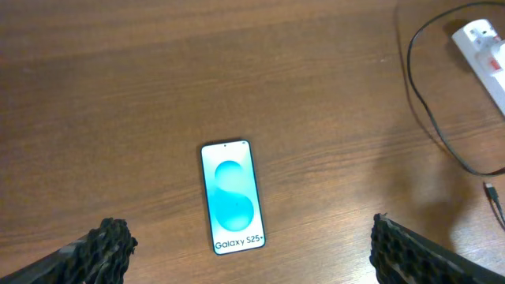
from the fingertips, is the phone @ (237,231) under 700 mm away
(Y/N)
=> Y
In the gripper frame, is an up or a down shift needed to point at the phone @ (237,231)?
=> down
